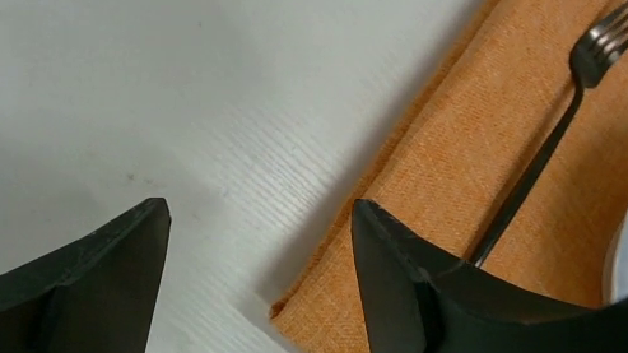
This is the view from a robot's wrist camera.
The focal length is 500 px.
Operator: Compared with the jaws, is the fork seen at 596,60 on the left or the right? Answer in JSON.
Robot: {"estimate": "right"}
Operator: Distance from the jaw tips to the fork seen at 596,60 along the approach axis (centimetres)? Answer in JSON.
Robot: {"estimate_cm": 12.7}
